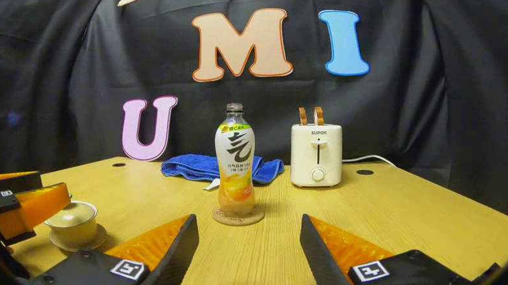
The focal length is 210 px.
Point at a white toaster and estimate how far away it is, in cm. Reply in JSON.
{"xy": [316, 155], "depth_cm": 42.2}
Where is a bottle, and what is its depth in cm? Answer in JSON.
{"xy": [235, 164], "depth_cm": 27.8}
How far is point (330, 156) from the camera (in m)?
0.415
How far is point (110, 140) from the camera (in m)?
0.767
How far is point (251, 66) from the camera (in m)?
0.625
